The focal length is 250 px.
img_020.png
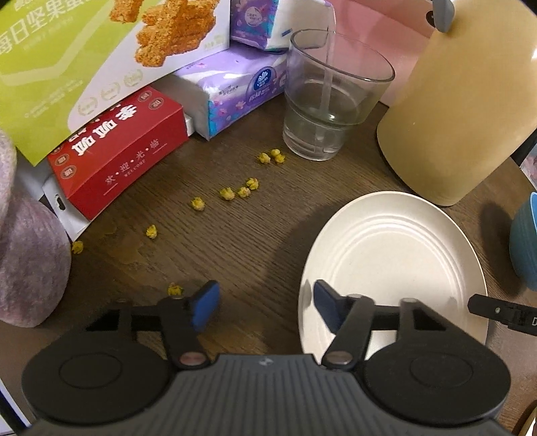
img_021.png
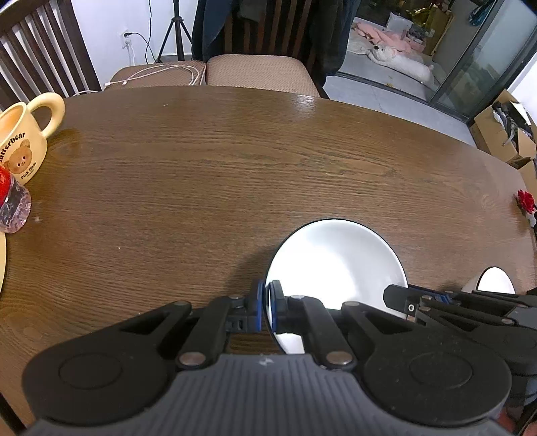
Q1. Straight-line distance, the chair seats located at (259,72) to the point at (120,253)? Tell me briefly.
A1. About 762 mm, straight-line.

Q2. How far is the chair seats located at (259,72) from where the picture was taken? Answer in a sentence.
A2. I'd estimate 737 mm.

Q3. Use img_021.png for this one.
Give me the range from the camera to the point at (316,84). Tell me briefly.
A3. Approximately 835 mm.

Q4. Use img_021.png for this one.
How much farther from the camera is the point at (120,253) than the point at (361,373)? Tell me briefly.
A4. Around 159 mm deeper.

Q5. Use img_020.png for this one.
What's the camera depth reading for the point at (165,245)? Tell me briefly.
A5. Approximately 185 mm.

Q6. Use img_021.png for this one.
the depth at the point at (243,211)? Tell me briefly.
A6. 246 mm, roughly.

